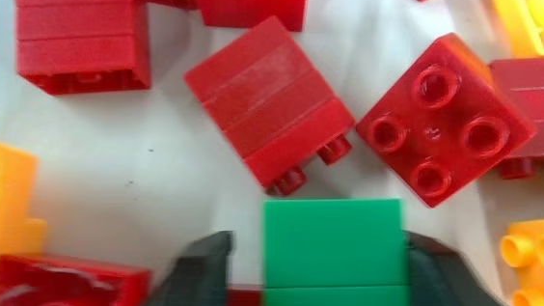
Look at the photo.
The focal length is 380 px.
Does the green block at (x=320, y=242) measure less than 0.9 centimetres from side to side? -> No
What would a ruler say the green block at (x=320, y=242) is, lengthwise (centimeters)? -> 3.4 centimetres
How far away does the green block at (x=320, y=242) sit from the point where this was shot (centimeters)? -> 9.1 centimetres
